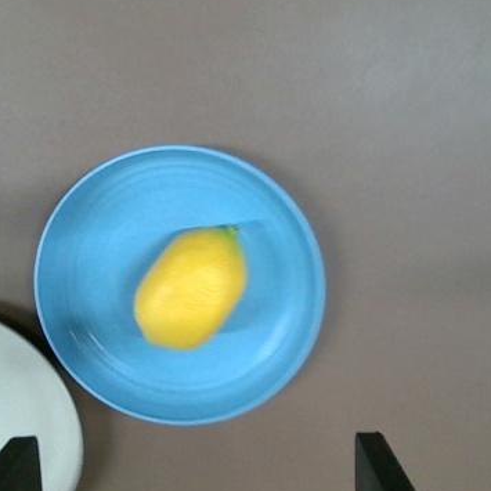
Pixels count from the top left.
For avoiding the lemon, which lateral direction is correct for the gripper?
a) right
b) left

a

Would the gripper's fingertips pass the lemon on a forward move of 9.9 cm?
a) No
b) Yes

a

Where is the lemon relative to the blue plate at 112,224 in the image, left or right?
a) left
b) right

b

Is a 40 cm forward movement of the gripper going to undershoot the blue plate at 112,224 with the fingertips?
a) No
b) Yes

a

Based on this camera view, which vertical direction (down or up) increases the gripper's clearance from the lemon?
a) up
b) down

b

